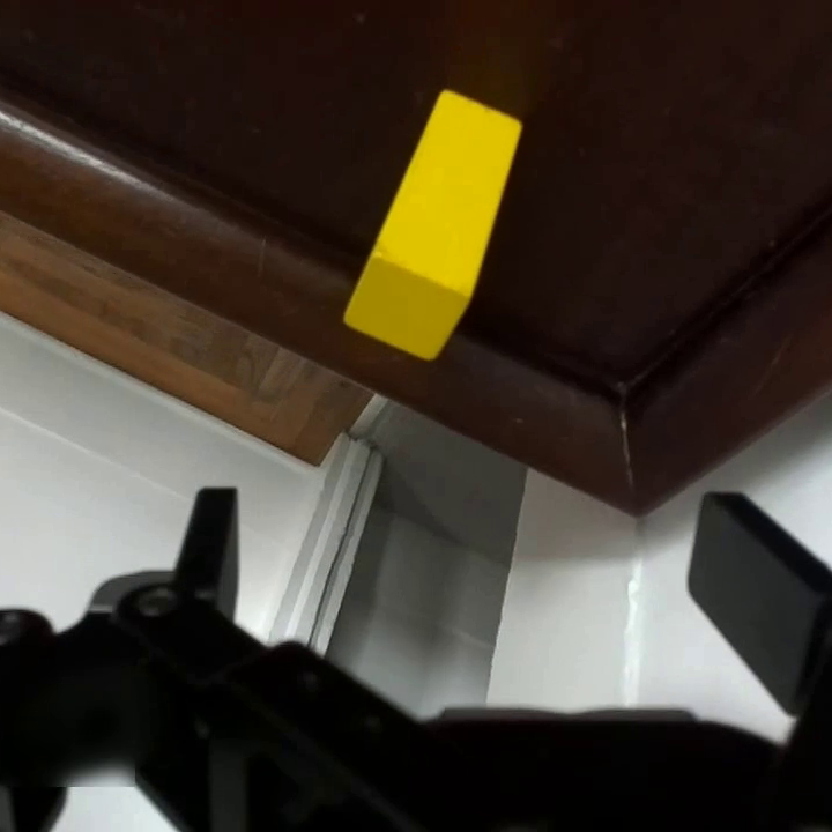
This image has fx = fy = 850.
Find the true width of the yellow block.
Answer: around 26 millimetres
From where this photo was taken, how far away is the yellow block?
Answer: around 207 millimetres
